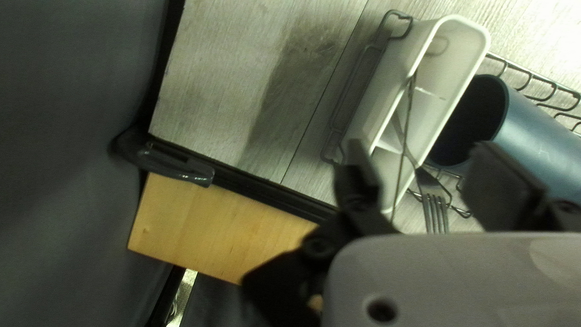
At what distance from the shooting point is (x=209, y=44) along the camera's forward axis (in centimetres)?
31.7

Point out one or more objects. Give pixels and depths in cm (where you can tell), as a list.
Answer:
- thin utensil (405, 142)
- cup (533, 136): 25.0 cm
- holder (465, 42): 22.8 cm
- fork (434, 205)

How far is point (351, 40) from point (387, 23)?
0.119ft

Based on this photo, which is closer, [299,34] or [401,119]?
[401,119]

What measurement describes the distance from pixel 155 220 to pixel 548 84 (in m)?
0.46

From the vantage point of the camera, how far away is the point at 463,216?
39.3cm

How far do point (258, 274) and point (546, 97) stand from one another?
38.1cm

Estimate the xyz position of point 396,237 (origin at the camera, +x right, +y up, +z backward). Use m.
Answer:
(0.026, -0.018, -0.081)

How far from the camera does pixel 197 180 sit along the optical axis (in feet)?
1.09

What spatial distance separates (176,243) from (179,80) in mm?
202

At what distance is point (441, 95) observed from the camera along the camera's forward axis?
0.25 metres

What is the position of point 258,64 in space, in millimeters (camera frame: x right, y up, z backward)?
(-31, 98, -324)

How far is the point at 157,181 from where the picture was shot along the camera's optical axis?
376 mm

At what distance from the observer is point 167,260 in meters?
0.42

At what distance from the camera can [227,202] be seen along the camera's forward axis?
15.16 inches

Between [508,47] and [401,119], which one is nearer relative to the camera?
[401,119]

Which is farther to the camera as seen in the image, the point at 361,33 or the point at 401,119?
the point at 361,33

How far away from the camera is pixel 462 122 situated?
0.29 m
